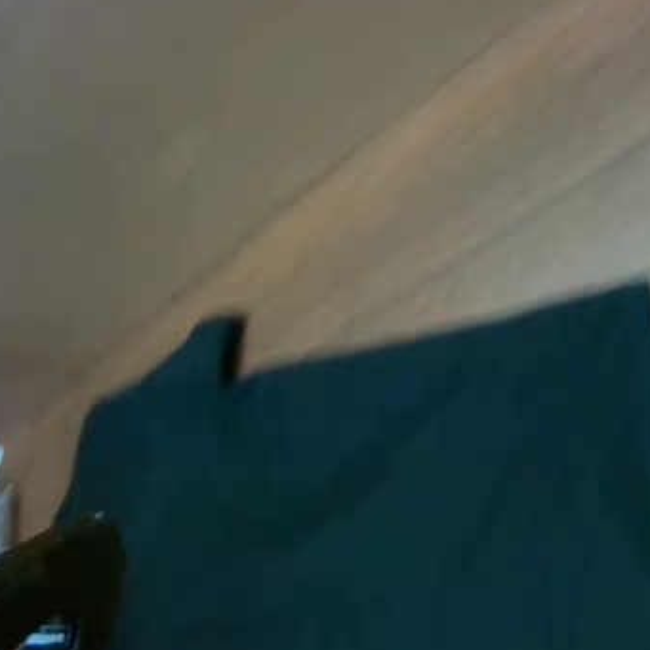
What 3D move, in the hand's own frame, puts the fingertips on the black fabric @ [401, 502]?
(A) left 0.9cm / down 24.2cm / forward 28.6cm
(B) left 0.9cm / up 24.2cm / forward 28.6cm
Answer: (A)
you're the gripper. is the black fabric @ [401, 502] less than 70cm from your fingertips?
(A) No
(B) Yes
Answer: (B)
